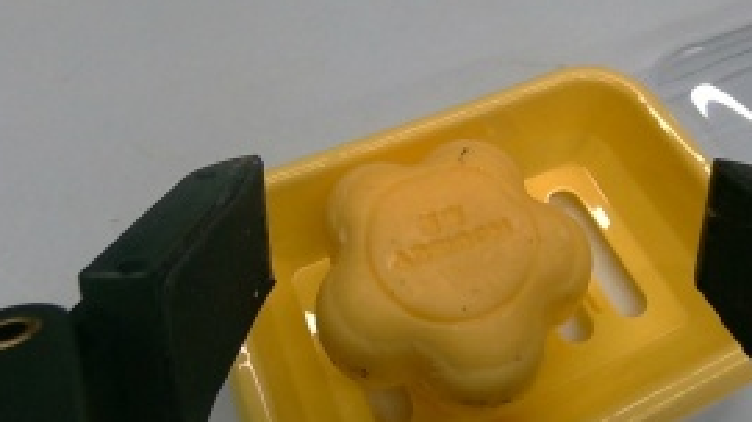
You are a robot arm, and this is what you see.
The image puts the flower-shaped soap at (456, 267) at a depth of 12.9cm.
Measured across, the flower-shaped soap at (456, 267) comes to 6.2cm.
